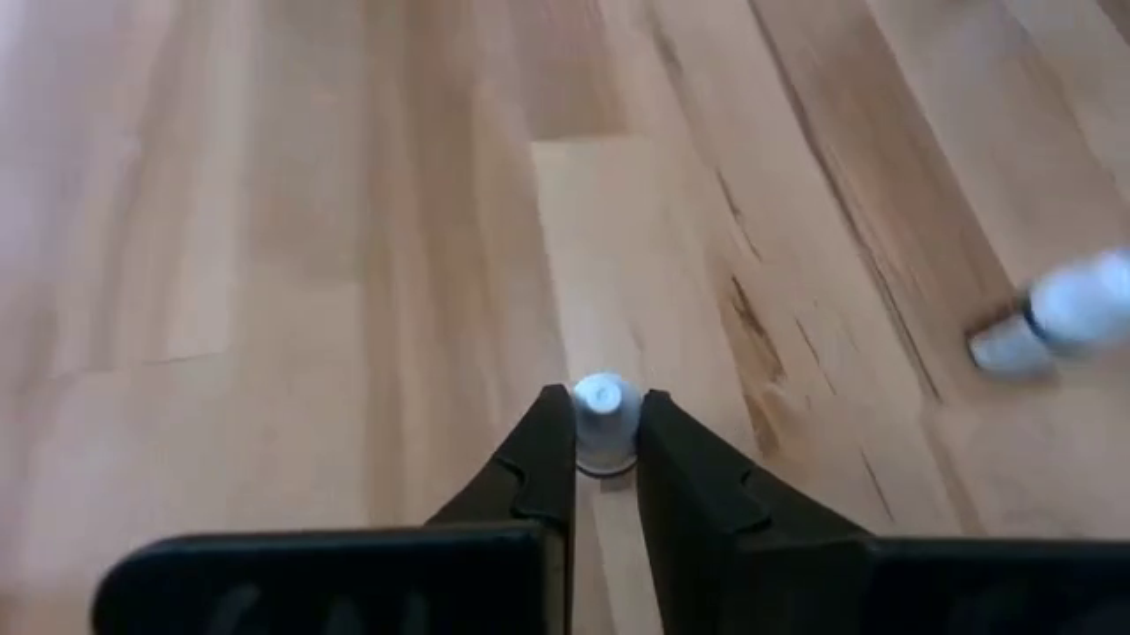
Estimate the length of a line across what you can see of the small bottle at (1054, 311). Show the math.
True span ≈ 2.0 cm
Opposite edges: (1041, 279), (1072, 356)
Span in pixels = √((1072 − 1041)² + (356 − 279)²) = 83 px
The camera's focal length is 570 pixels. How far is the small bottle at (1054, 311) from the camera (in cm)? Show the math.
Distance from the camera = focal length × true span / span in pixels = 570 × 2.0 / 83 = 13.7 cm
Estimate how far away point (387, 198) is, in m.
0.169
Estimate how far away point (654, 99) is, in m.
0.187
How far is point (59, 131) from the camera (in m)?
0.174
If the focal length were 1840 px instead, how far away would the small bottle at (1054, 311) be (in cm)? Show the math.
Distance from the camera = focal length × true span / span in pixels = 1840 × 2.0 / 83 = 44.3 cm
